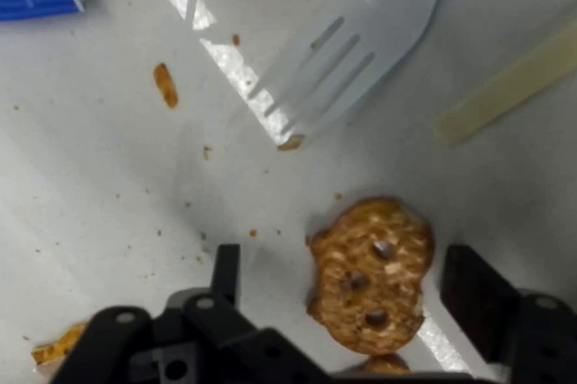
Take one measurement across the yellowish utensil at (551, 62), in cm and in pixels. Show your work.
True size ≈ 1.1 cm
Edges: (540, 45), (561, 77)
Size in the image = sqrt((561 - 540)^2 + (77 - 45)^2) = 38 px
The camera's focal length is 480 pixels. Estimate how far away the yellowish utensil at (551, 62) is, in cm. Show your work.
Distance = focal length * true size / size in the image = 480 * 1.1 / 38 = 13.9 cm
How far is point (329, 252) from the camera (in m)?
0.16
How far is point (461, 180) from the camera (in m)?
0.15
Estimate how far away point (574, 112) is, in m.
0.14
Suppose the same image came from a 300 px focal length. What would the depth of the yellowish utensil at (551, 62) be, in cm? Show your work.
Distance = focal length * true size / size in the image = 300 * 1.1 / 38 = 8.7 cm
